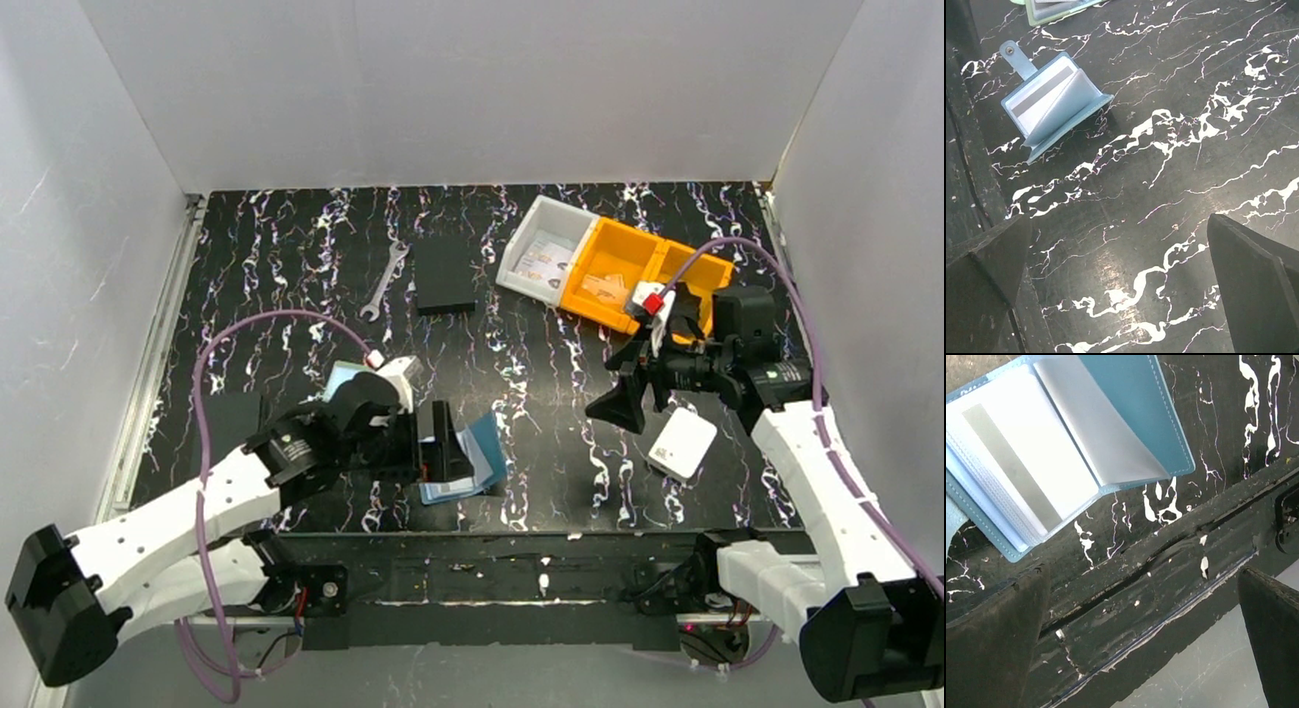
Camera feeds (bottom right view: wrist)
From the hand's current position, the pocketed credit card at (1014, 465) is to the left.
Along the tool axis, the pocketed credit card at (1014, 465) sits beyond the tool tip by 71 mm.
